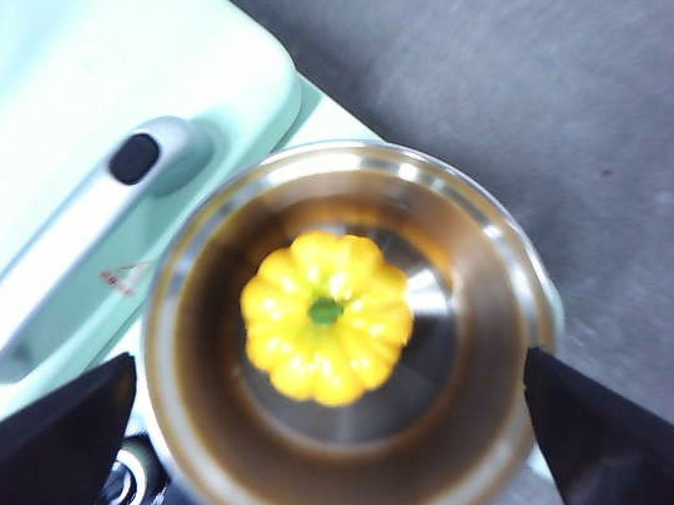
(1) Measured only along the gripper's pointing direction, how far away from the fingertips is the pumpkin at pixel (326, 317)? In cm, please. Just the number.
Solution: 10.8
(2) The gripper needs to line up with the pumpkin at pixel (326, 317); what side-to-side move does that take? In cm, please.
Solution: left by 0.2
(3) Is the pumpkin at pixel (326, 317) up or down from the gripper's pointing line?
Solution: down
